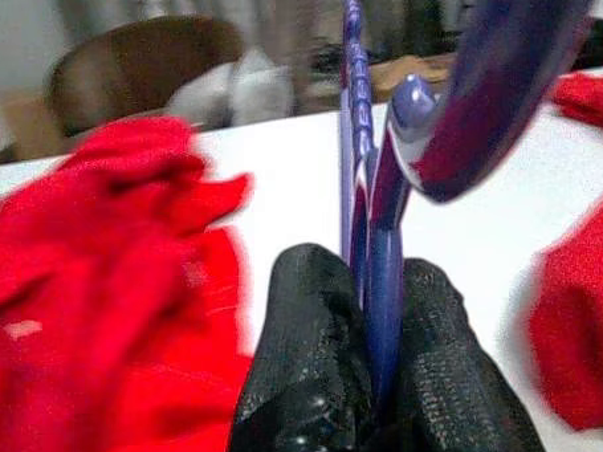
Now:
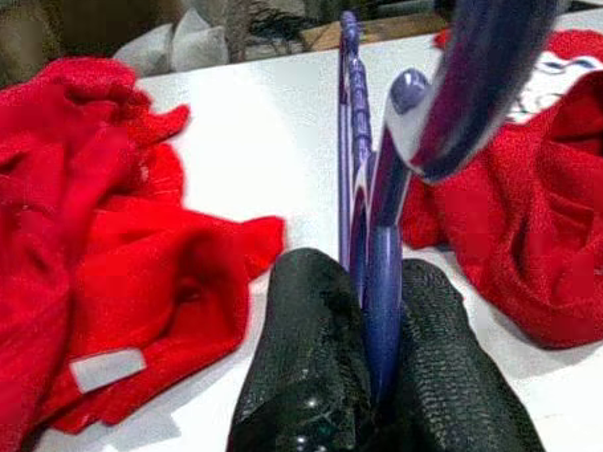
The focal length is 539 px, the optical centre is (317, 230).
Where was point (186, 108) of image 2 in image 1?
[247, 176]
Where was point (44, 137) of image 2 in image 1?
[72, 246]
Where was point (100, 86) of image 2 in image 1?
[144, 167]
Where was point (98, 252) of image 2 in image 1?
[123, 442]
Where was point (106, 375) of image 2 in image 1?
out of view
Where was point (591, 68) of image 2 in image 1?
out of view
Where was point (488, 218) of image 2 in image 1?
out of view
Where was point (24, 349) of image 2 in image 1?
out of view
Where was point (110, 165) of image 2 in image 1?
[150, 287]
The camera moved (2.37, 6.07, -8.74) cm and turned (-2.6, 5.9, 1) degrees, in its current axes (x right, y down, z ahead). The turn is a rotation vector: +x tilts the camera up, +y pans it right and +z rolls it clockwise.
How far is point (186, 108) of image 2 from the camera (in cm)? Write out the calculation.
In image 1: (247, 176)
Lens distortion: small
With the camera's turn undone = (247, 176) rotated by (2.6, -5.9, -1) degrees = (188, 152)
Parallax in y = 152 - 108 = 44 px
Pixels from centre = 152 - 230 = -78 px
Depth = (focal length * move down - pixels from centre * move ahead) / parallax = (539 * 6.07 - (-78) * (-8.74)) / 44 = (3271.73 - 681.72) / 44 = 2590.01 / 44 = 58.9 cm
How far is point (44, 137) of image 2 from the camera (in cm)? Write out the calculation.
In image 1: (72, 246)
Lens distortion: small
With the camera's turn undone = (72, 246) rotated by (2.6, -5.9, -1) degrees = (2, 227)
Parallax in y = 227 - 137 = 90 px
Pixels from centre = 227 - 230 = -3 px
Depth = (focal length * move down - pixels from centre * move ahead) / parallax = (539 * 6.07 - (-3) * (-8.74)) / 90 = (3271.73 - 26.22) / 90 = 3245.51 / 90 = 36.1 cm
